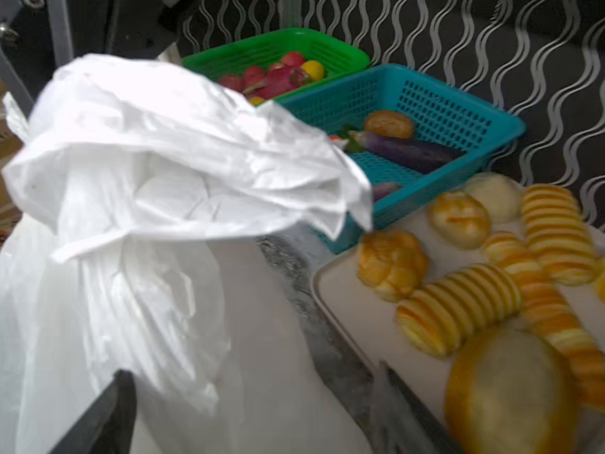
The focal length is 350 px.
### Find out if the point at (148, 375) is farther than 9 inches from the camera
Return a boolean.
false

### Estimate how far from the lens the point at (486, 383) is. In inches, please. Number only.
13.7

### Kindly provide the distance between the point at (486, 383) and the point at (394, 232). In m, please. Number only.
0.174

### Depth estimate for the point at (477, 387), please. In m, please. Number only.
0.349

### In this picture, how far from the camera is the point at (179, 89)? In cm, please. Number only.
7.1

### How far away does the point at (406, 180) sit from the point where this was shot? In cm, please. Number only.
60.2

